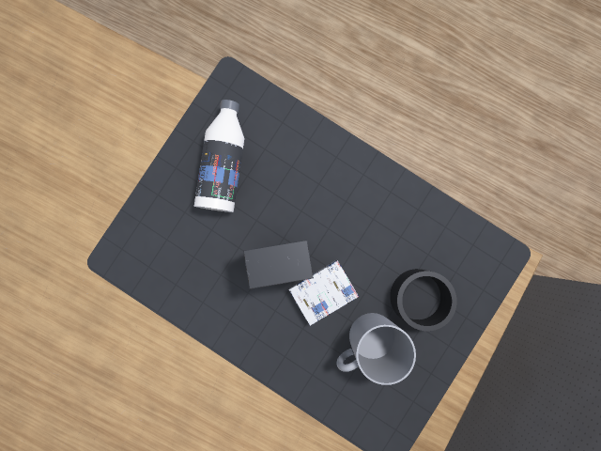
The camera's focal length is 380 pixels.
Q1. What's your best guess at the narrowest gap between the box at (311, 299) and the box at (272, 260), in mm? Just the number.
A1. 6

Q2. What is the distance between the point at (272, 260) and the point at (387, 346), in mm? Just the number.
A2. 264

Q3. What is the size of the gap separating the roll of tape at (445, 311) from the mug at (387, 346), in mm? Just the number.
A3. 14

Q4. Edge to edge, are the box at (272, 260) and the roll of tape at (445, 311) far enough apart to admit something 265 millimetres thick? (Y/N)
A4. N

